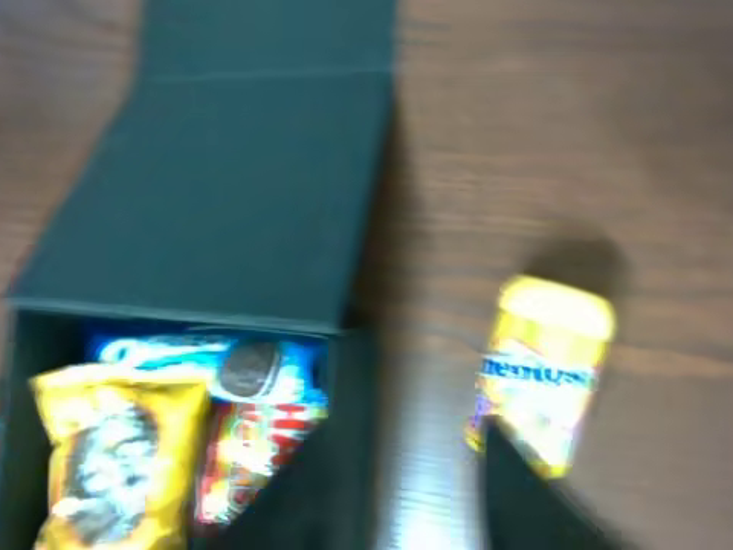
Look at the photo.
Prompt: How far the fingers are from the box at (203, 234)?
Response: About 0.218 m.

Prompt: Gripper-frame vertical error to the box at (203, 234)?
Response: 0.024 m down.

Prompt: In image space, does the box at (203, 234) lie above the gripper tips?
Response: Yes.

